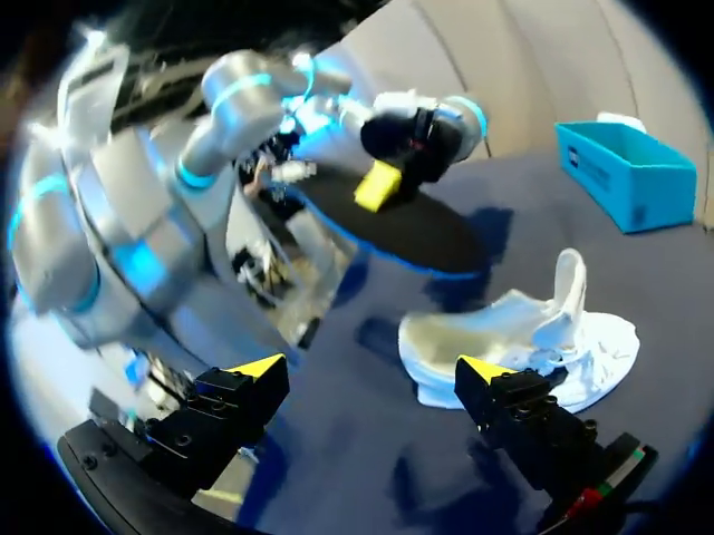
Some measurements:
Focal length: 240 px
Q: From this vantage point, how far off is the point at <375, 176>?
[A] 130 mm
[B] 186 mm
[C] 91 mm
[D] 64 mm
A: B
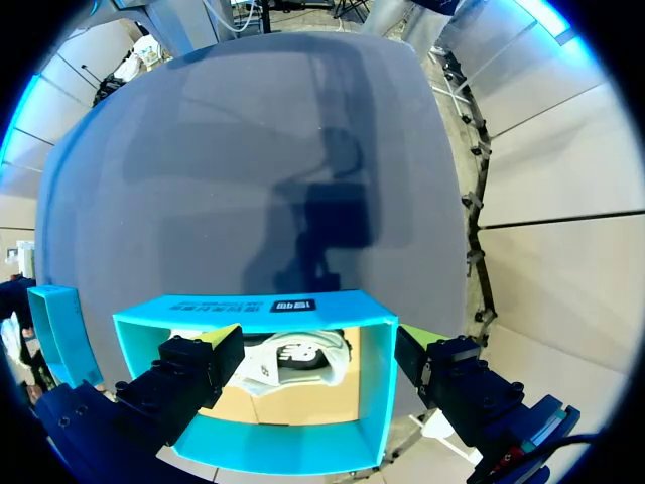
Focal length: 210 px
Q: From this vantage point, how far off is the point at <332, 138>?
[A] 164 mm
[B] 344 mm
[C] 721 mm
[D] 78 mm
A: B
